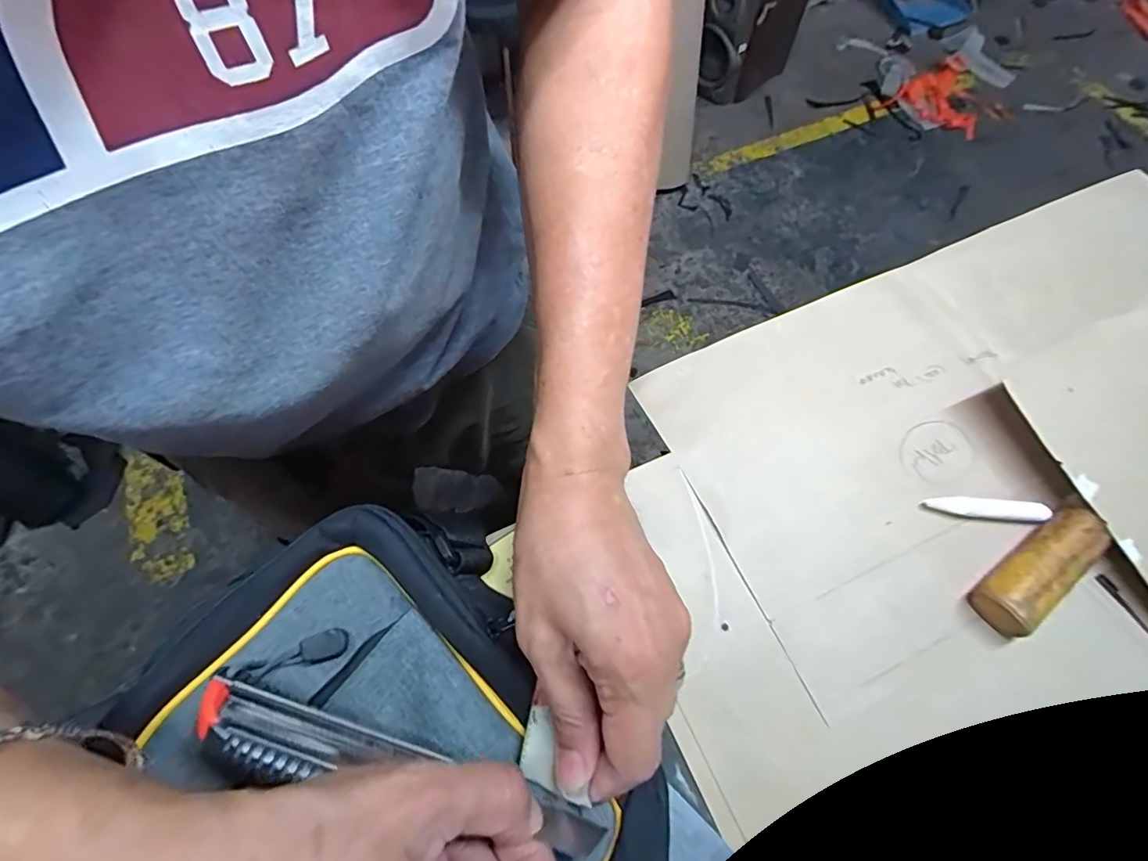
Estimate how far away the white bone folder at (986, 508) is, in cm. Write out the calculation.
Opposite edges: (920, 504), (1052, 514)
True size ≈ 7.9 cm
Size in pixels = √((1052 - 920)² + (514 - 504)²) = 132 px
Focal length ≈ 530 px
Distance = focal length × true size / size in pixels = 530 × 7.9 / 132 = 31.7 cm
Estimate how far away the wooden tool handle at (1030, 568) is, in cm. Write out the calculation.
Opposite edges: (987, 623), (1096, 515)
True size ≈ 8.5 cm
Size in pixels = √((1096 - 987)² + (623 - 515)²) = 153 px
Distance = focal length × true size / size in pixels = 530 × 8.5 / 153 = 29.4 cm
